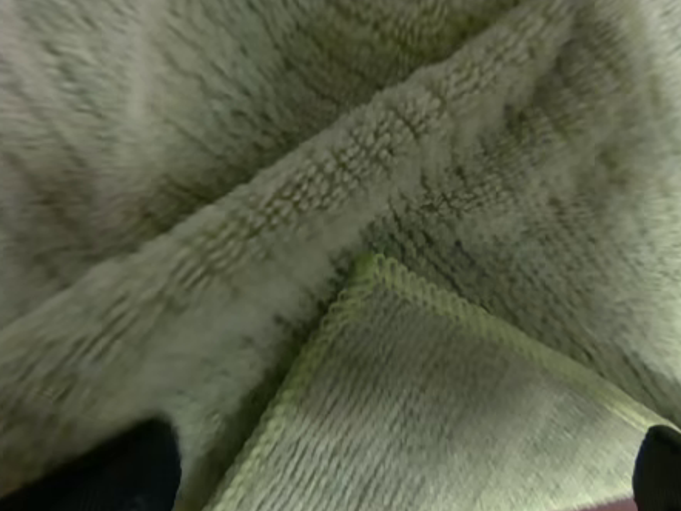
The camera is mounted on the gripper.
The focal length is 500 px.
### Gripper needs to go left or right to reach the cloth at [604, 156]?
right

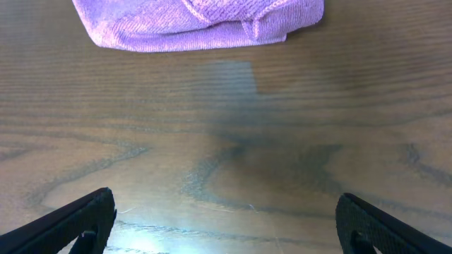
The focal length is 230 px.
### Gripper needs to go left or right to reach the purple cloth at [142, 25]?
left

